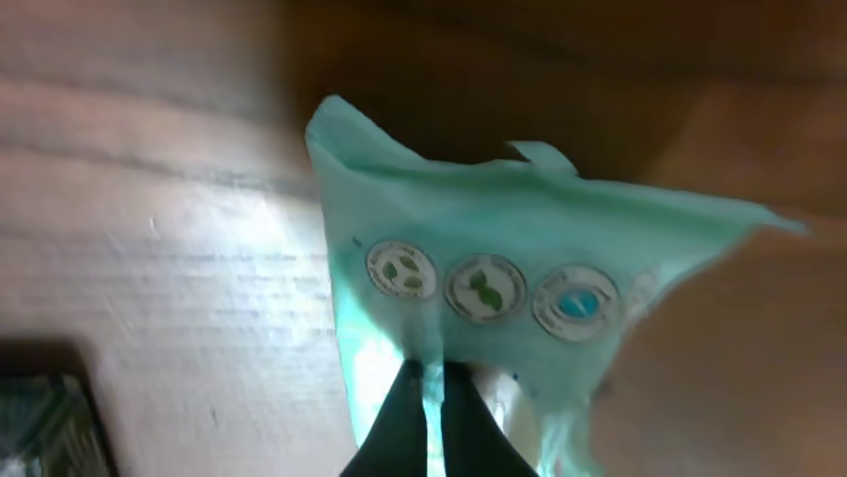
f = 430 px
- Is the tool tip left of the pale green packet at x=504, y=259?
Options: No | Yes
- Yes
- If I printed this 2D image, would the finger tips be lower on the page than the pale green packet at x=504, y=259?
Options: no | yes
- yes
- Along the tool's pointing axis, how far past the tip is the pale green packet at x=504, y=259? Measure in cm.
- 1.4 centimetres
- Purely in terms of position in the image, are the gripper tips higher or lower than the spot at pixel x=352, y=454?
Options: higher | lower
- higher
